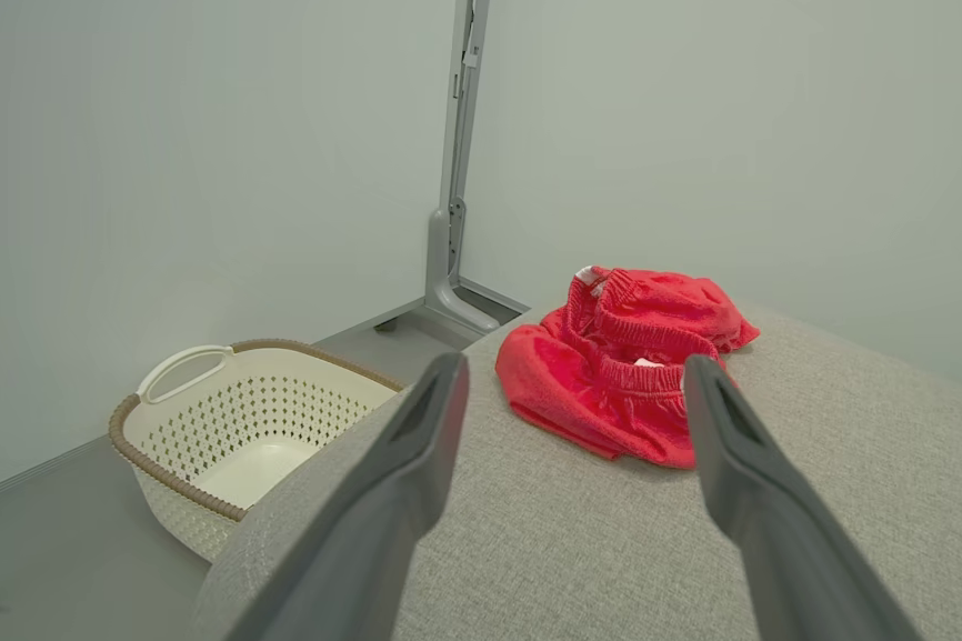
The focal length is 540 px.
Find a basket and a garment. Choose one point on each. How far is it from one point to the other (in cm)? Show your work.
Basket: pixel (238, 429), depth ~ 69.4 cm
Garment: pixel (613, 372), depth ~ 31.0 cm
Gap across the image ~ 45.5 cm
Depth gap = 69.4 - 31.0 = 38.4 cm
Straight-line distance = sqrt(gap across the image**2 + depth gap**2) = sqrt(45.5**2 + 38.4**2) = 59.5 cm
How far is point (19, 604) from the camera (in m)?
0.483
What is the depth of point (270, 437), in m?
0.718
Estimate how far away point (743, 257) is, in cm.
83.6
